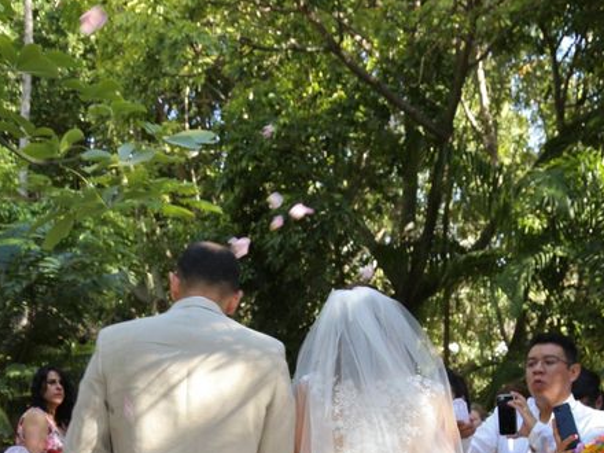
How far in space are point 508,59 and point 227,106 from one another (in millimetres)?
4344

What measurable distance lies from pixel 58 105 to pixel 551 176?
499 inches

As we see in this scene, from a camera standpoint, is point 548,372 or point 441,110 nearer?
point 548,372

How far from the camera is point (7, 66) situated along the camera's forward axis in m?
5.22

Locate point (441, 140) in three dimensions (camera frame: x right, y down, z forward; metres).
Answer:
(1.80, -1.11, 17.15)

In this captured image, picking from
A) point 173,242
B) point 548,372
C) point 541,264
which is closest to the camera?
point 548,372

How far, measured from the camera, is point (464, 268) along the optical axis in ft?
53.5

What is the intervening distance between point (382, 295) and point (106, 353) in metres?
1.41

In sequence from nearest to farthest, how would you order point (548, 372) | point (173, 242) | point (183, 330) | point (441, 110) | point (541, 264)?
point (183, 330), point (548, 372), point (541, 264), point (441, 110), point (173, 242)

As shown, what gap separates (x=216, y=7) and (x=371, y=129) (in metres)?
2.69

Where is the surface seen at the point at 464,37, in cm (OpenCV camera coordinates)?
(201, -233, 1644)

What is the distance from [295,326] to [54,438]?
10.5 metres

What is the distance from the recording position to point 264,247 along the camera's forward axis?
1779 cm

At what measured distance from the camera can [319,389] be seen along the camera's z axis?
5.38 metres

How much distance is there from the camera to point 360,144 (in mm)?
18303

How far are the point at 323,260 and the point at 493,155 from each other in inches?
137

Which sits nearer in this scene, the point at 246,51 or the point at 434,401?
the point at 434,401

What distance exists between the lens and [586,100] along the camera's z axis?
60.5 ft

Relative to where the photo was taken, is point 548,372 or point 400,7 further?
point 400,7

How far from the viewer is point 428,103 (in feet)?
57.6

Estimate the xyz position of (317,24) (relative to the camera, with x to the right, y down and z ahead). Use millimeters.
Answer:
(195, -2508, 16436)

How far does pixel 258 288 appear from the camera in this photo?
1829 centimetres

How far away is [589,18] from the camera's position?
16546 millimetres
